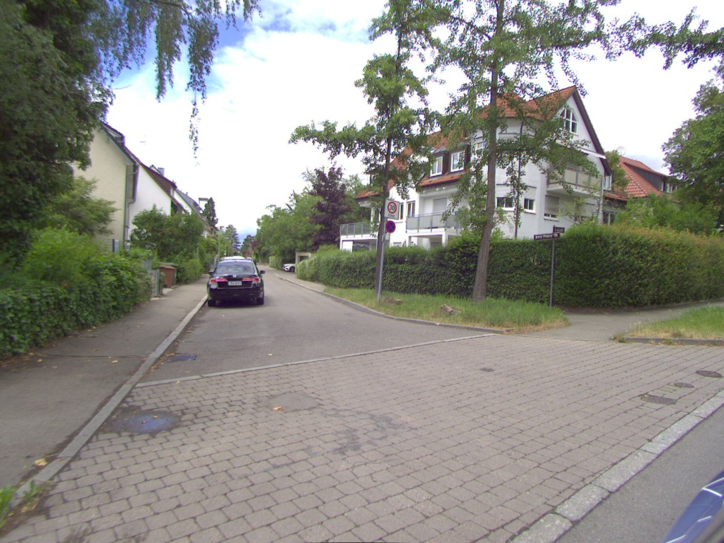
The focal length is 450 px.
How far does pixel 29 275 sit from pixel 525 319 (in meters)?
9.68

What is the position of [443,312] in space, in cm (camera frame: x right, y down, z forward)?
(207, 101, 1150)

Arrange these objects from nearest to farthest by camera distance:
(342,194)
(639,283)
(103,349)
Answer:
(103,349) < (639,283) < (342,194)

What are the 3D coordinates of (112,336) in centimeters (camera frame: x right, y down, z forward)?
(-446, 112, 798)

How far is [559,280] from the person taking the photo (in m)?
15.3

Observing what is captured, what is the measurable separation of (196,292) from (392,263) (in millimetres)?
8634

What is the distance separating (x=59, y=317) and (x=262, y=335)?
3.46m

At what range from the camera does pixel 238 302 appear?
53.2 feet

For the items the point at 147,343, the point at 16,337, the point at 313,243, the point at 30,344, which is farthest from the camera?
the point at 313,243

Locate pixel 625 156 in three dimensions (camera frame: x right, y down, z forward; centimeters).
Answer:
(2638, -1112, 4521)

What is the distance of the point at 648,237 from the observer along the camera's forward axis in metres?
14.8

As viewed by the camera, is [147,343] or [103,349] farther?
[147,343]

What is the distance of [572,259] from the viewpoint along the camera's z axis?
14937 millimetres

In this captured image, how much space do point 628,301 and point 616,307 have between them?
19.1 inches

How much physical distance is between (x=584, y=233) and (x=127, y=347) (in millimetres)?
13730

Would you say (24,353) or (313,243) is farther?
(313,243)

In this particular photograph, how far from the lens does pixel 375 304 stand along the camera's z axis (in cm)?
1454

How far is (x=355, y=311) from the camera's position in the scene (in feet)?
46.1

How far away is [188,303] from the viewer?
47.1ft

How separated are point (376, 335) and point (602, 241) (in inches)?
381

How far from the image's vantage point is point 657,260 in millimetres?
15171

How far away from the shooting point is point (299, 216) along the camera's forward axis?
52.7m

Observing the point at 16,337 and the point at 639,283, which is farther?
the point at 639,283
